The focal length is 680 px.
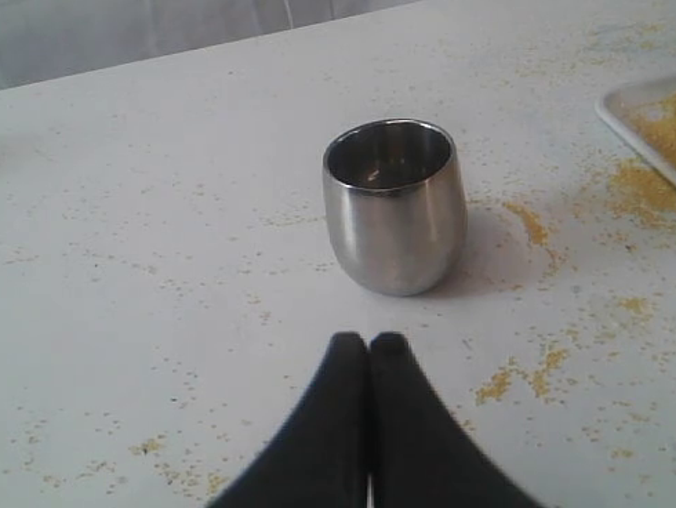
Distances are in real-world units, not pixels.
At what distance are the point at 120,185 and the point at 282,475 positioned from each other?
444 millimetres

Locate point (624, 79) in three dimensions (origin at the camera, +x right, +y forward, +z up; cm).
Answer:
(21.7, 50.2, 13.2)

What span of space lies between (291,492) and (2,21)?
29.84 inches

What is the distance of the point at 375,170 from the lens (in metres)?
0.36

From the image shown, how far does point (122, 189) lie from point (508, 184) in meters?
0.27

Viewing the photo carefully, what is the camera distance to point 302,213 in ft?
1.40

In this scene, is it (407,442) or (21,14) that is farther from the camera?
(21,14)

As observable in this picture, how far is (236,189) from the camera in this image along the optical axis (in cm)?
46.0

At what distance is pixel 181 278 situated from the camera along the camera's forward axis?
0.40 m

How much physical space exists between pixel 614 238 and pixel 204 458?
23.8 centimetres

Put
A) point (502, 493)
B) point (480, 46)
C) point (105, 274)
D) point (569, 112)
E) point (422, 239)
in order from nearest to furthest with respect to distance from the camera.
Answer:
point (502, 493) < point (422, 239) < point (105, 274) < point (569, 112) < point (480, 46)

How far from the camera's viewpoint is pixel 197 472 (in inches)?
11.58

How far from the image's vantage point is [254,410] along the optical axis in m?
0.31

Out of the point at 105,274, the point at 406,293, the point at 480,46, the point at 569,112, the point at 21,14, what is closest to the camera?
the point at 406,293

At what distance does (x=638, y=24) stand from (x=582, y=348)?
15.18 inches

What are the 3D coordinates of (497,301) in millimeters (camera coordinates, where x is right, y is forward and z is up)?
(80, 343, -24)

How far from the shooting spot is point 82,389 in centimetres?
34.0

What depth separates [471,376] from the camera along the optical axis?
1.014 feet

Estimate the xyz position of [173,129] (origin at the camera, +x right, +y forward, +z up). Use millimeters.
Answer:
(-132, 542, 100)

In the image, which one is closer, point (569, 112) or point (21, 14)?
point (569, 112)

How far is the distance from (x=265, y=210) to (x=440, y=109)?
16.3cm

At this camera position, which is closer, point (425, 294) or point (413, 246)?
point (413, 246)

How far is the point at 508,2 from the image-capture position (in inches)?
25.55
